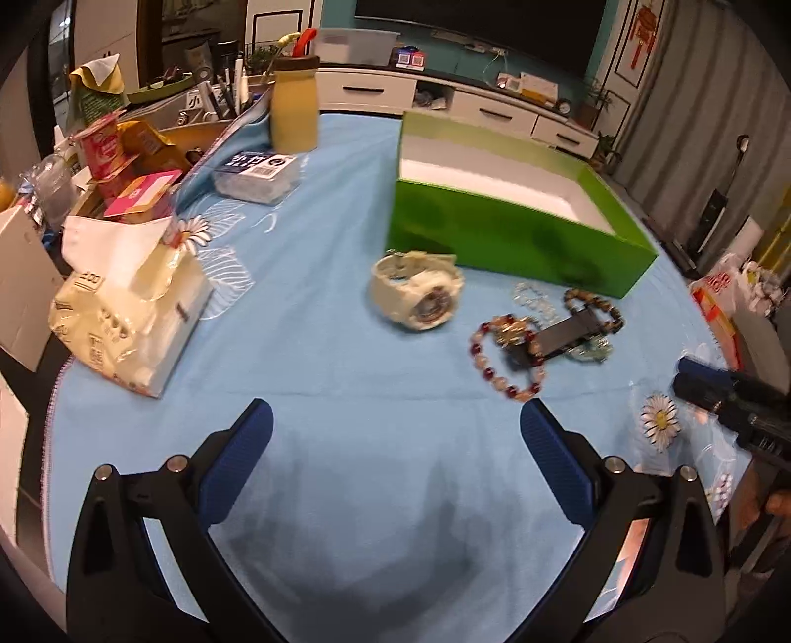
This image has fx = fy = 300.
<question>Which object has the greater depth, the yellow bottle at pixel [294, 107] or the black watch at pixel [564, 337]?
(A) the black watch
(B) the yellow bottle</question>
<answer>B</answer>
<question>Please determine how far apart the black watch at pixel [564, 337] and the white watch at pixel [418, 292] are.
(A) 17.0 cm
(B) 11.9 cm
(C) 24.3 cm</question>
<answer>B</answer>
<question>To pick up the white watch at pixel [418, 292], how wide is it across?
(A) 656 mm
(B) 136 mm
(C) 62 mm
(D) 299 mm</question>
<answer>C</answer>
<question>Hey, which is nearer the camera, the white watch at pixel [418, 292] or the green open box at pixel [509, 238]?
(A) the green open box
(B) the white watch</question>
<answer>B</answer>
